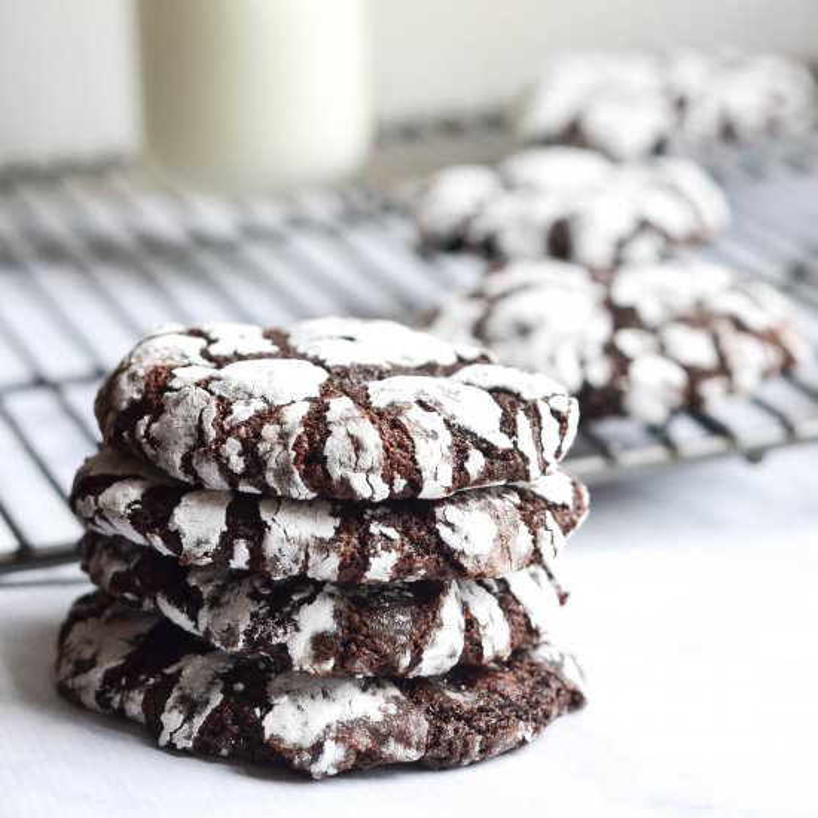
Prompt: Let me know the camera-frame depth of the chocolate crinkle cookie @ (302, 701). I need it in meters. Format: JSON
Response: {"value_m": 0.338}

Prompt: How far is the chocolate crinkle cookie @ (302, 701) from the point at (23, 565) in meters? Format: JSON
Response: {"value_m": 0.073}

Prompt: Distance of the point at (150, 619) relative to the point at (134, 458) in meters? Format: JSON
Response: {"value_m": 0.026}

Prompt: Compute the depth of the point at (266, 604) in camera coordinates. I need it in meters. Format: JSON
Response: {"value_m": 0.334}

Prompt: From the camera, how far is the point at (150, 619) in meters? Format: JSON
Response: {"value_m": 0.360}

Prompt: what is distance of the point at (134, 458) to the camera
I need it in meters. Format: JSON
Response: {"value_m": 0.351}

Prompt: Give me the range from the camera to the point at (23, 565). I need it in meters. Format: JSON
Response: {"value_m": 0.390}

